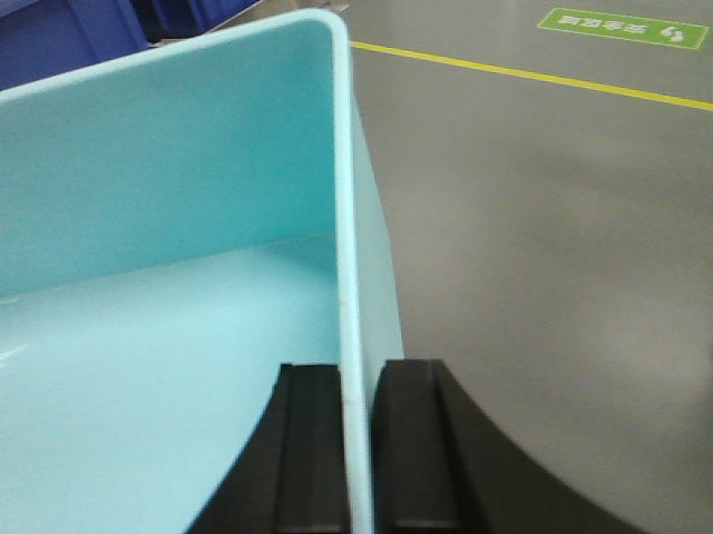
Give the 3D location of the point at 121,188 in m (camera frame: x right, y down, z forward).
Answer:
(-0.096, -0.025, 0.227)

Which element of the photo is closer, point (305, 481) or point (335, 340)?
point (305, 481)

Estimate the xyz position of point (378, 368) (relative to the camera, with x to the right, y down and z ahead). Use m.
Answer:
(0.005, 0.025, 0.114)

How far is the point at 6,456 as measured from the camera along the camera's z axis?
0.216 metres

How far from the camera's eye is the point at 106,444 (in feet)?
0.699

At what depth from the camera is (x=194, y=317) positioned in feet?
0.789

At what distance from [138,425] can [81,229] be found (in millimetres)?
88

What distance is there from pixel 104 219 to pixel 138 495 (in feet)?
0.370

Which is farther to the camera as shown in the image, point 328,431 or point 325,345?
point 325,345

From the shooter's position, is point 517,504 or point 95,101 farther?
point 95,101

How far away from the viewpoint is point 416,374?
0.343ft

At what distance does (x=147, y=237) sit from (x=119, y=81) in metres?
0.080

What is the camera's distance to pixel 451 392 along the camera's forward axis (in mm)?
99

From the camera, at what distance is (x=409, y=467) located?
77mm

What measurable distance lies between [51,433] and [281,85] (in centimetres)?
16.3

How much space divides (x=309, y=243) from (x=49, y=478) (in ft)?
0.451

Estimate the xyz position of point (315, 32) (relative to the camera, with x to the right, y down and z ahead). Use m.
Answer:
(-0.013, -0.068, 0.174)

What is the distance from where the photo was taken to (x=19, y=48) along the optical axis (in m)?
0.615

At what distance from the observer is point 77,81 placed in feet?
0.609

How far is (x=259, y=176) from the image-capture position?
0.230m

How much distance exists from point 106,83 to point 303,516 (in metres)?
0.164
